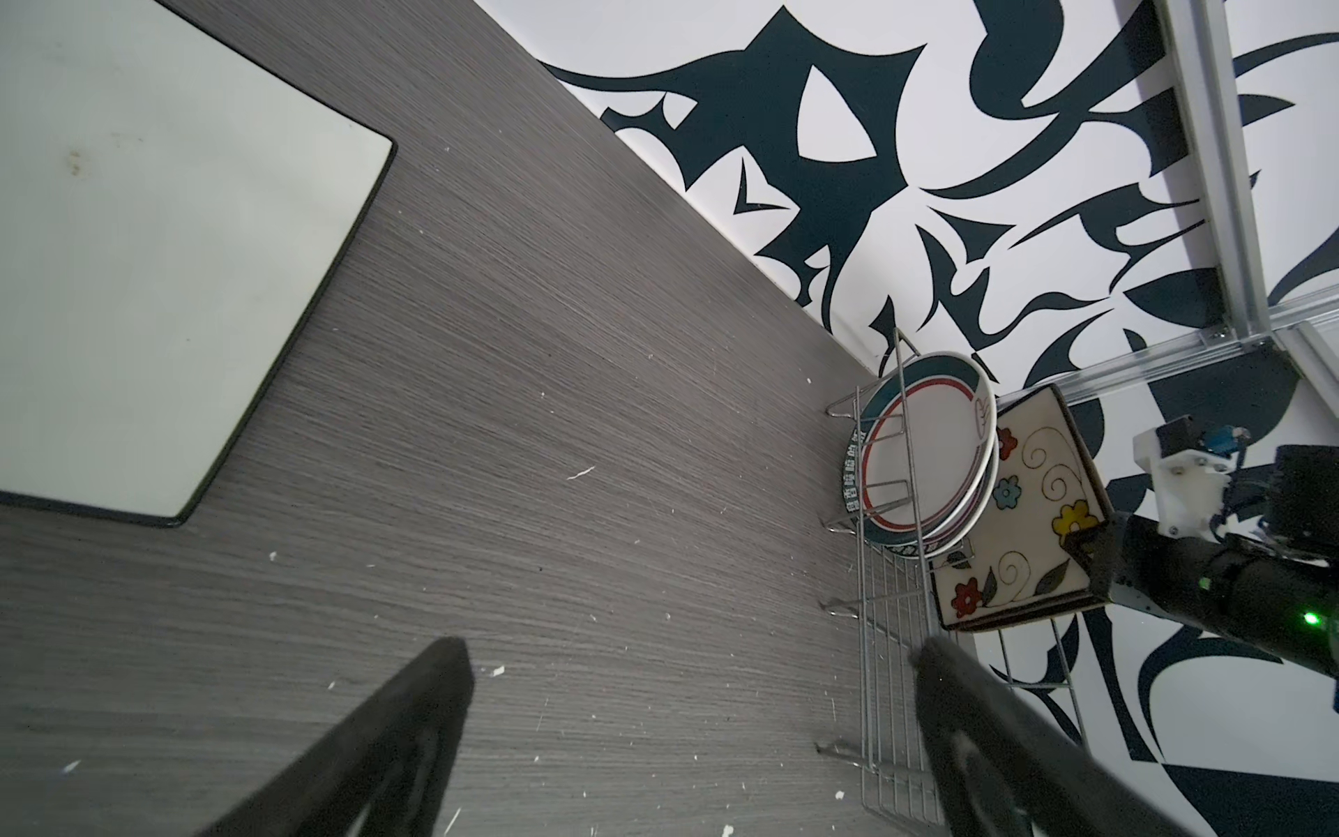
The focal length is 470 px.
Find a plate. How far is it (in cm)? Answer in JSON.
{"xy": [950, 396], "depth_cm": 47.3}
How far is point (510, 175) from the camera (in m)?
0.362
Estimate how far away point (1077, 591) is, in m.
0.432
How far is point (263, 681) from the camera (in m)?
0.188
